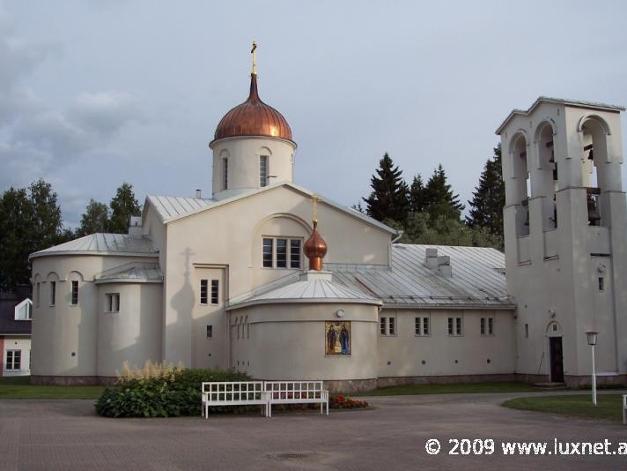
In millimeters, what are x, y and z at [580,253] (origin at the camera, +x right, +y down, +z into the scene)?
(11252, 760, 31792)

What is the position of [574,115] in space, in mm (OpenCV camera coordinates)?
(11294, -5162, 32667)

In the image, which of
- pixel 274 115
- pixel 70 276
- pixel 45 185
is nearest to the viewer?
pixel 70 276

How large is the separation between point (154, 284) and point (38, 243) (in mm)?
30468

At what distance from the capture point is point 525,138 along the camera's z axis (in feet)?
116

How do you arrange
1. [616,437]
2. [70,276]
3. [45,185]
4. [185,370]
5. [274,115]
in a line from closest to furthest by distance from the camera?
[616,437]
[185,370]
[70,276]
[274,115]
[45,185]

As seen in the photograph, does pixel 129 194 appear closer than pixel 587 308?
No

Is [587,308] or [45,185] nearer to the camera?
[587,308]

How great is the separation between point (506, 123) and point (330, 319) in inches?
573

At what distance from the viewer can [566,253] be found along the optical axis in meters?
32.0

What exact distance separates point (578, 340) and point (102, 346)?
20.6m

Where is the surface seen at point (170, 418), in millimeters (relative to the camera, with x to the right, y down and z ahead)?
(-3822, 4881, 20221)

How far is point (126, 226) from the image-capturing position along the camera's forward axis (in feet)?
208

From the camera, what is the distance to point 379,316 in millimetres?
34018

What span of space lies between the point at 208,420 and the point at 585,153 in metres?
23.1

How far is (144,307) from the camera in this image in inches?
1345

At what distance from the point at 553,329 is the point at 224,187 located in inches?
725

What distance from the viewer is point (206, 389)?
21780 millimetres

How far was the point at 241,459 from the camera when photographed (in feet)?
43.2

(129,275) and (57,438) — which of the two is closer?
(57,438)

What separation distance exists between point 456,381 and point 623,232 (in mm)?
10009

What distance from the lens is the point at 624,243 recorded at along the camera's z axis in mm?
32532

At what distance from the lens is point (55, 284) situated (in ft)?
115
